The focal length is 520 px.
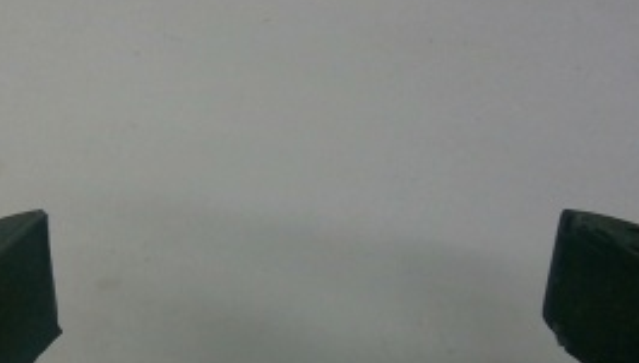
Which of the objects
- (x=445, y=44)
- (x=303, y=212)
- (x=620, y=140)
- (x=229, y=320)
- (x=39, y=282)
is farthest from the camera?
(x=445, y=44)

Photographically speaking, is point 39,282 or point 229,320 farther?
point 229,320

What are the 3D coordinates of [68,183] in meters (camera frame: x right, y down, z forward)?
(-0.078, 0.001, 0.154)

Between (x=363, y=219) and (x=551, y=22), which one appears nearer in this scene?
(x=363, y=219)

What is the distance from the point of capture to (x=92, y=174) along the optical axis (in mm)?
157

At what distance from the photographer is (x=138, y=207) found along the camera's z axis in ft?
0.49

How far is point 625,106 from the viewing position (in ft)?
0.64

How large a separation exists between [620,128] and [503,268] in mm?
74

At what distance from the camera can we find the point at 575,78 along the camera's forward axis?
0.662ft

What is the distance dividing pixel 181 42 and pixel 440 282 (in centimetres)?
13.0

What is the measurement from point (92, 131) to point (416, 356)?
12.2cm

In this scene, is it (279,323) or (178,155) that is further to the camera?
(178,155)

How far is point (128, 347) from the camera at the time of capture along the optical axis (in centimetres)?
12.5

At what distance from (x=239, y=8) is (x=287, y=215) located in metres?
0.10

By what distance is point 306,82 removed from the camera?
7.48 inches

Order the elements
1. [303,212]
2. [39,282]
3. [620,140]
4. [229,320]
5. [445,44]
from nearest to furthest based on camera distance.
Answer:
[39,282] → [229,320] → [303,212] → [620,140] → [445,44]

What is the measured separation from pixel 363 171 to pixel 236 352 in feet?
0.23

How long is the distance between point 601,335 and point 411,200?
0.263 feet

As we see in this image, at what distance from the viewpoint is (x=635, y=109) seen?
0.19m

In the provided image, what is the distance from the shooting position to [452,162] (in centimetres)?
17.2

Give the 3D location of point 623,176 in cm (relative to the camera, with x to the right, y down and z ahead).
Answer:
(9.3, -0.1, 17.4)

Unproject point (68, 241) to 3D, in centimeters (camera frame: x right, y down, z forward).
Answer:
(-7.2, 1.7, 14.2)

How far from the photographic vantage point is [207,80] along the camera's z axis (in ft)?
0.61
